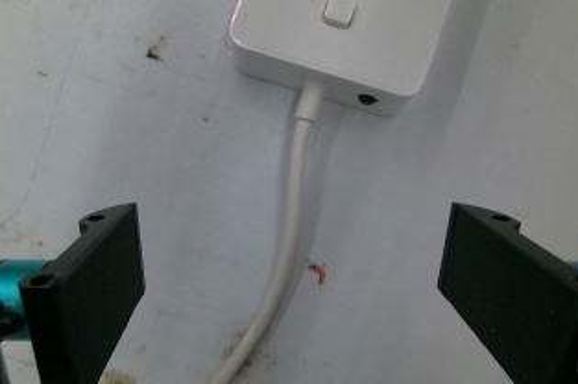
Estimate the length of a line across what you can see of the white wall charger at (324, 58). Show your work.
Actual size ≈ 8.3 cm
Edge pixels: (237, 58), (431, 58)
Size in pixels = 431 - 237 = 194 px
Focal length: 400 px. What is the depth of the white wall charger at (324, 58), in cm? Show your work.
Depth = focal length × actual size / size in pixels = 400 × 8.3 / 194 = 17.1 cm
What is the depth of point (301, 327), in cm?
19.7
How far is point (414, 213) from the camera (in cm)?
19.5
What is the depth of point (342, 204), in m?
0.20
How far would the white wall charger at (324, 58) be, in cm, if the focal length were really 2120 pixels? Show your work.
Depth = focal length × actual size / size in pixels = 2120 × 8.3 / 194 = 90.7 cm
